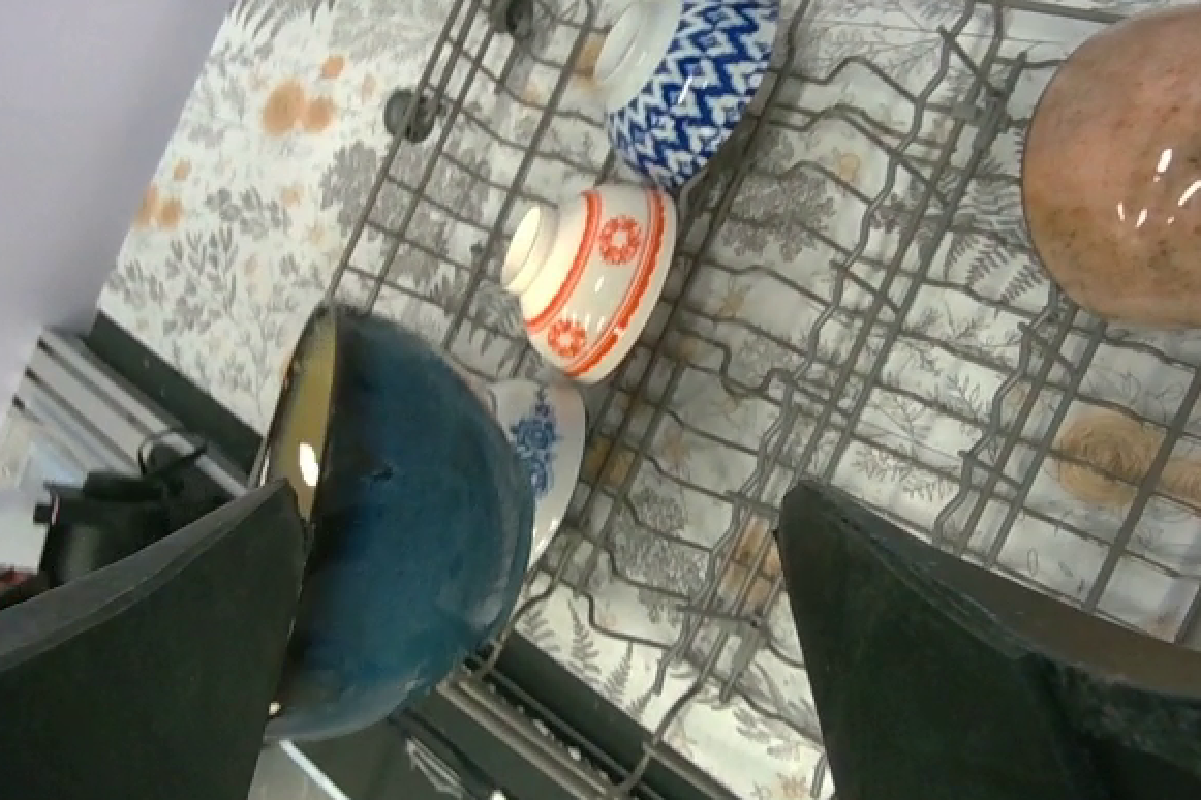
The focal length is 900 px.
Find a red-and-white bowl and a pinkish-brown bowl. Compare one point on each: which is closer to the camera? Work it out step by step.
Red-and-white bowl: at (594, 280), depth ≈ 43.9 cm
Pinkish-brown bowl: at (1199, 156), depth ≈ 30.9 cm
Compare the depths: 30.9 < 43.9
Answer: pinkish-brown bowl
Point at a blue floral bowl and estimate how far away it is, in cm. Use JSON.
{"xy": [544, 445], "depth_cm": 44.8}
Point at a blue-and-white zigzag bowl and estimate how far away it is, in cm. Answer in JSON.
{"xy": [693, 73], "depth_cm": 43.2}
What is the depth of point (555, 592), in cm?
52.8
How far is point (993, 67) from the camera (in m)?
0.455
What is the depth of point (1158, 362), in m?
0.401
